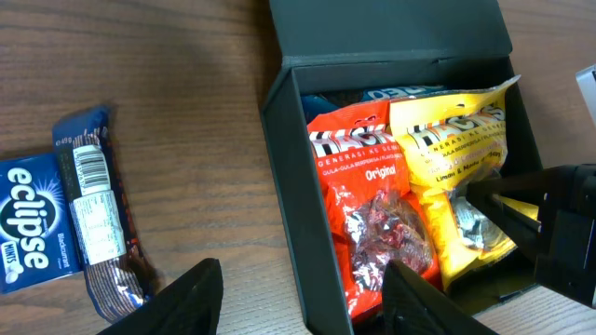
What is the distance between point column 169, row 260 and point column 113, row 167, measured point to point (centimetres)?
The distance is about 7.5 centimeters.
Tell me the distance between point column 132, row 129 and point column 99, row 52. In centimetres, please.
~6.4 centimeters
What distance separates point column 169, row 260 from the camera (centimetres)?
Close to 21.6 centimeters.
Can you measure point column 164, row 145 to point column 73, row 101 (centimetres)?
Roughly 6.8 centimeters.
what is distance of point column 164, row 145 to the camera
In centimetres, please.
The depth is 22.8 centimeters.
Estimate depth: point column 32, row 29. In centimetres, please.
Estimated at 21.3 centimeters.
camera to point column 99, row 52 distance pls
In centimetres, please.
Depth: 22.4 centimeters.
